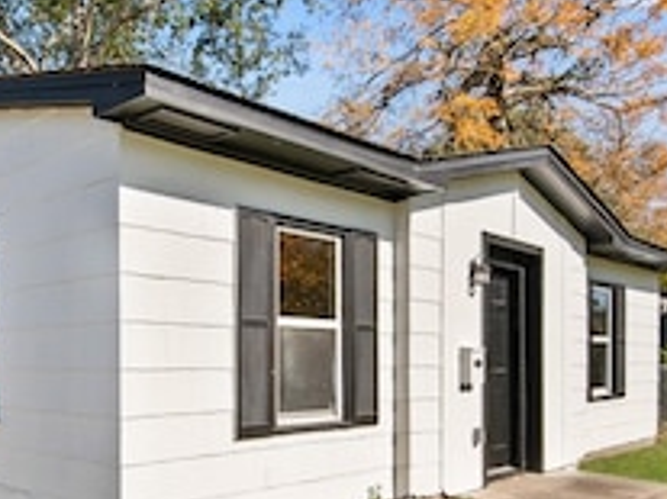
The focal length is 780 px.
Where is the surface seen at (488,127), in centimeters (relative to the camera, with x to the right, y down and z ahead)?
(304, -240, 1765)

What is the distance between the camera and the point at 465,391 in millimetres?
6820

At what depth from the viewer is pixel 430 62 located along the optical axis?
703 inches

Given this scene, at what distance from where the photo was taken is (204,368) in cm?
482

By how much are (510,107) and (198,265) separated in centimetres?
1453

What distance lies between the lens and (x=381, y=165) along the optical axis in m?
5.89

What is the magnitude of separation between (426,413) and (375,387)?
2.21ft

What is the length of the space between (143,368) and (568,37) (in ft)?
51.3

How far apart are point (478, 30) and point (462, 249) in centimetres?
1116

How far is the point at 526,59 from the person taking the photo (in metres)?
18.3

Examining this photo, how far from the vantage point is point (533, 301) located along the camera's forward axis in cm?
817

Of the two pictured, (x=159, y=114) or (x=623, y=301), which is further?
(x=623, y=301)

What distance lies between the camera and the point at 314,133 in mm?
5308

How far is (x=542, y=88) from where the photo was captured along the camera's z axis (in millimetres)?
18148

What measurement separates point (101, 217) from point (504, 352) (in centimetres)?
469

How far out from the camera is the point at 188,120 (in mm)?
4667

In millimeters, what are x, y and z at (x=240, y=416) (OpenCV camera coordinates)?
(-640, 1116, 4985)

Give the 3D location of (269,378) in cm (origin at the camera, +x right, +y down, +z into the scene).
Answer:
(-47, 89, 521)

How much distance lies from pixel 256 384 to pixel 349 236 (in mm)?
1464
